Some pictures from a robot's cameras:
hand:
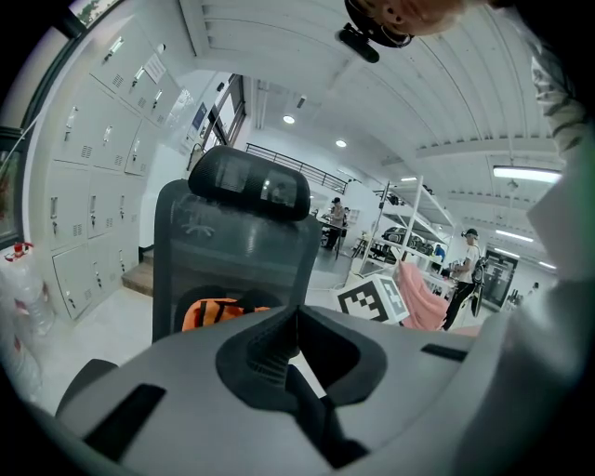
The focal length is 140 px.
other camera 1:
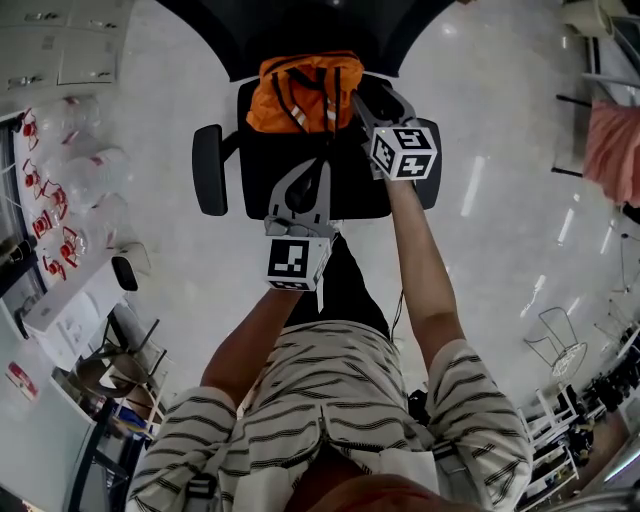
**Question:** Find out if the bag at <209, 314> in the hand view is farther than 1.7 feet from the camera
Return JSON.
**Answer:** {"estimate": false}

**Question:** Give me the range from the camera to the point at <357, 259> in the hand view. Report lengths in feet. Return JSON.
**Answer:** {"estimate_ft": 7.0}

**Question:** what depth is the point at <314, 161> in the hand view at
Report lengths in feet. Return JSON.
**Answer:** {"estimate_ft": 19.0}

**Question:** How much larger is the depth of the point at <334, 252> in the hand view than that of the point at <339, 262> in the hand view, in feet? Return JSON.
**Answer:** {"estimate_ft": 3.1}

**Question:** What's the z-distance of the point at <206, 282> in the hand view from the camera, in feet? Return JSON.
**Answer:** {"estimate_ft": 1.1}

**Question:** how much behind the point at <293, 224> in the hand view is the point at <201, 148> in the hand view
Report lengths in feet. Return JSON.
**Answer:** {"estimate_ft": 5.6}

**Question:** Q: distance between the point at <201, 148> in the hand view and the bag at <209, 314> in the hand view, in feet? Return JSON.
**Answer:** {"estimate_ft": 10.6}

